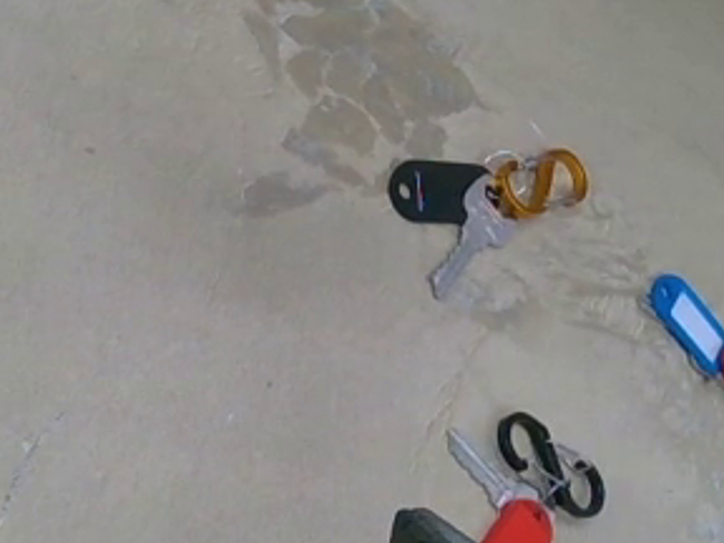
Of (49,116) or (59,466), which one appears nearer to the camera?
(59,466)

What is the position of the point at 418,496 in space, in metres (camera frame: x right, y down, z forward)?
(0.018, 0.075, 0.326)

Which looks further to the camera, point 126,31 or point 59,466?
point 126,31

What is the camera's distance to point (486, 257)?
0.370 meters

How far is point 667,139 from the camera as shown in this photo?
17.63 inches

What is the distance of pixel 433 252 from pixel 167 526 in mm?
140

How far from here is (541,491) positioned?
355 millimetres

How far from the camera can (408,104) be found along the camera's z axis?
0.367 metres

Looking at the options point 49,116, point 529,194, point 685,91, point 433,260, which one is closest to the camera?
point 49,116

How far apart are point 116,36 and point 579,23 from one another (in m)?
0.211

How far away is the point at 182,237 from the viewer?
0.980 ft

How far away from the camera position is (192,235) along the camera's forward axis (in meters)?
0.301

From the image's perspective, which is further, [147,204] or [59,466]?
[147,204]

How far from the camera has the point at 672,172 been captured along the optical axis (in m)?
0.444

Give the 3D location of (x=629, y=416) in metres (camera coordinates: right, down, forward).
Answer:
(0.102, 0.057, 0.393)

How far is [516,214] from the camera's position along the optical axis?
0.378 m

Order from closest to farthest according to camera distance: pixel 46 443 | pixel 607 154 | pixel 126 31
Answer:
pixel 46 443 < pixel 126 31 < pixel 607 154

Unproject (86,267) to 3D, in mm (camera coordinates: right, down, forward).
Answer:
(-80, -1, 278)

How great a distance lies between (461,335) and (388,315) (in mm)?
32

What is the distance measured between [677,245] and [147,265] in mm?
242

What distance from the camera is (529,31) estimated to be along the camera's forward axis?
41.3 centimetres

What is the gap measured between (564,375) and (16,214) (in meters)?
0.211
